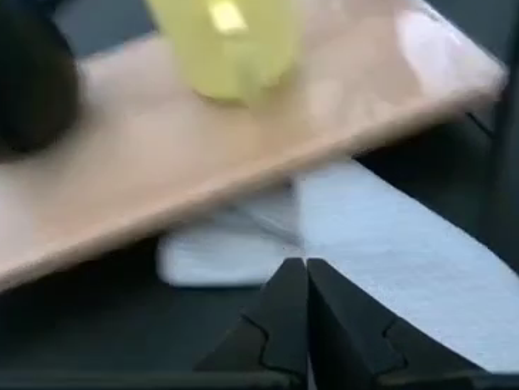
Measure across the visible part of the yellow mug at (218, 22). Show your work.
Real span ≈ 8.5 cm
Edges: (155, 22), (295, 22)
Span in the image = 295 − 155 = 140 px
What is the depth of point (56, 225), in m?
0.284
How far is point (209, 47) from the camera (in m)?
0.265
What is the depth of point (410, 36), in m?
0.313
